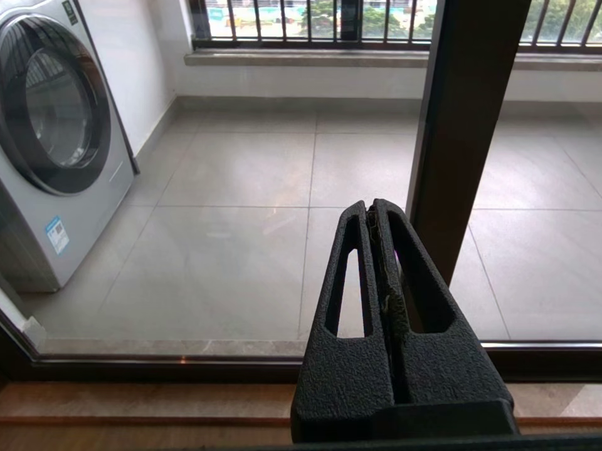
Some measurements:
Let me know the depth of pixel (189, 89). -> Depth: 2.36 m.
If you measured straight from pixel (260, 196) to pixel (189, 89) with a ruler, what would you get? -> Approximately 1.01 m.
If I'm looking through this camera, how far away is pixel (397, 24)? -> Looks like 2.28 m.
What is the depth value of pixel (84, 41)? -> Roughly 1.33 m.
